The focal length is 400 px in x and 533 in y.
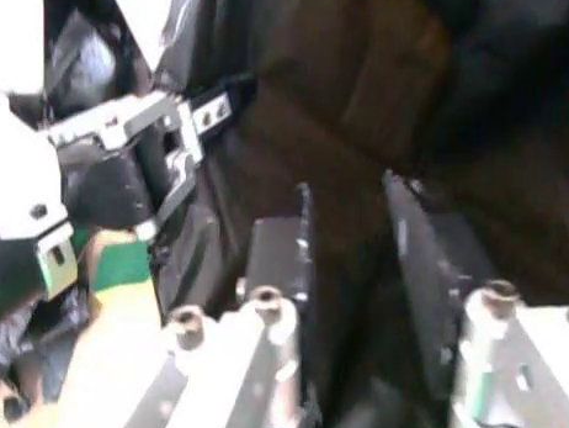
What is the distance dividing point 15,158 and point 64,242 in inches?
1.14

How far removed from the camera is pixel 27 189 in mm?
155

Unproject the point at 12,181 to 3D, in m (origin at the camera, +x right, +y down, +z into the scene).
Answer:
(-0.101, -0.009, 0.153)

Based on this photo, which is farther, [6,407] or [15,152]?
[6,407]

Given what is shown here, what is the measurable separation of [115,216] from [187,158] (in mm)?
40

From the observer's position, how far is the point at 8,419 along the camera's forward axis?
23.18 inches

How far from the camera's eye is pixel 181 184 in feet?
0.64

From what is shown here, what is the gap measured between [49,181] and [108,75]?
72.3 centimetres

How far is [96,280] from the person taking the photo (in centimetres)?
64.4

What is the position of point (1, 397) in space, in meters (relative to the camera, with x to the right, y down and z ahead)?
(-0.415, 0.202, 0.610)

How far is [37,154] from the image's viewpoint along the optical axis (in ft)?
0.52

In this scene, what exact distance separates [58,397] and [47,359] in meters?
0.05

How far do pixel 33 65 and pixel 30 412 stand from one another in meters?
0.56

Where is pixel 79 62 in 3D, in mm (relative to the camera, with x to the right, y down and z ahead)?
(-391, -217, 779)

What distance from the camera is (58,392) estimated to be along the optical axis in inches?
23.08

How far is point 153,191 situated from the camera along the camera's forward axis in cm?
18.4

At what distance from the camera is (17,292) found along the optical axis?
0.528ft

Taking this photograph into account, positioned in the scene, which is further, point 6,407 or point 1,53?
point 6,407

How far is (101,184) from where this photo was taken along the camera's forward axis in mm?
168
